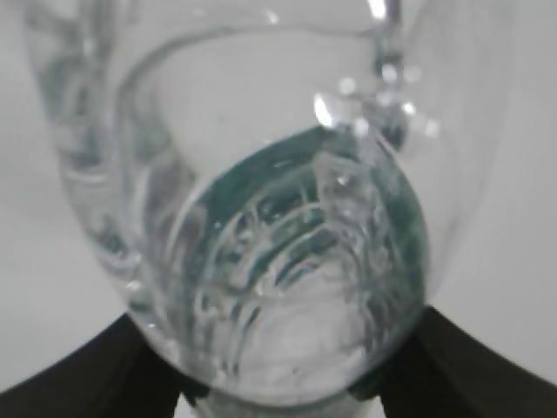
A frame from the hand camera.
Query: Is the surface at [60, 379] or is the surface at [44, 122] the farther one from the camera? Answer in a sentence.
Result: Between the surface at [60, 379] and the surface at [44, 122], the object deeper in the scene is the surface at [44, 122].
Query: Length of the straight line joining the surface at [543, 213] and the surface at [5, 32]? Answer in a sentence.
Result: In the real scene, the surface at [543, 213] and the surface at [5, 32] are separated by 34.5 cm, point to point.
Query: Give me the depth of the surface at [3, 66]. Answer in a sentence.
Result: The camera sees the surface at [3, 66] at a depth of 20.9 cm.
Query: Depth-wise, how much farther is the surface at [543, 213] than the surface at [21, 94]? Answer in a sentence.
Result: The depth gap between the surface at [21, 94] and the farther surface at [543, 213] is 8.5 cm.
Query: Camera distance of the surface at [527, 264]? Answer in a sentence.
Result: From where the picture was taken, the surface at [527, 264] is about 31.0 cm away.
